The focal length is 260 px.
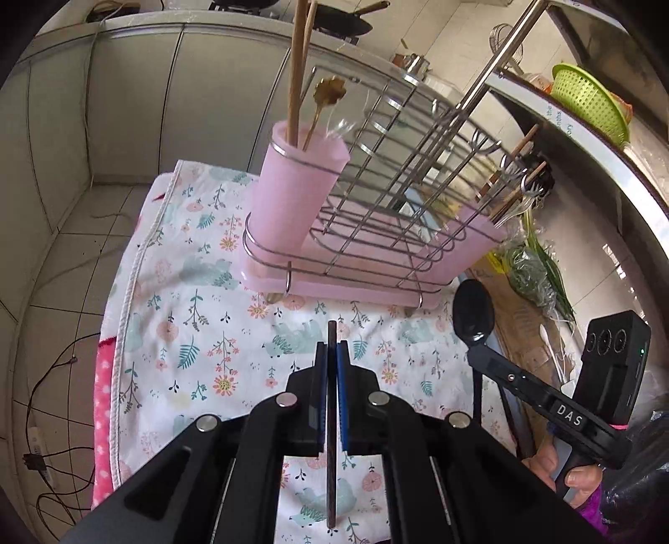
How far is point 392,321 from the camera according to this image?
32.5 cm

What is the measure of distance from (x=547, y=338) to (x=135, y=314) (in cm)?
74.3

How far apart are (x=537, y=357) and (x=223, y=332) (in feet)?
1.82

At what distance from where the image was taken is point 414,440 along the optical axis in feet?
0.20

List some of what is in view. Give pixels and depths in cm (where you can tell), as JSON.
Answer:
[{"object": "floral cloth", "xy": [201, 335], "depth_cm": 21.4}, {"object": "dark chopstick", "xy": [331, 423]}]

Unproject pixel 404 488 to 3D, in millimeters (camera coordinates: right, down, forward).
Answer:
(16, 46, 43)

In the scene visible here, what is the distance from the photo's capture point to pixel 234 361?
0.22 meters

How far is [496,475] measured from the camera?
0.152ft

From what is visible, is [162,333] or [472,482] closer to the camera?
[472,482]

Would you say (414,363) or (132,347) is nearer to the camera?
(132,347)

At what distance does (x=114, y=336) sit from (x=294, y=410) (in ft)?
0.66

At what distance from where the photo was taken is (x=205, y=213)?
0.951 feet

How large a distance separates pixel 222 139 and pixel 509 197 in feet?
3.23

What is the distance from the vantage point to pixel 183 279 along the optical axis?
23.3 centimetres

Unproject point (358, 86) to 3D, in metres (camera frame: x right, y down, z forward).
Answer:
(0.096, -0.747, 0.756)

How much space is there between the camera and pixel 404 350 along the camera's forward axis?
0.31 meters

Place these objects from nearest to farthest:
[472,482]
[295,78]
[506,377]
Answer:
[472,482]
[295,78]
[506,377]

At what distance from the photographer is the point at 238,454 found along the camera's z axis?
0.178 ft
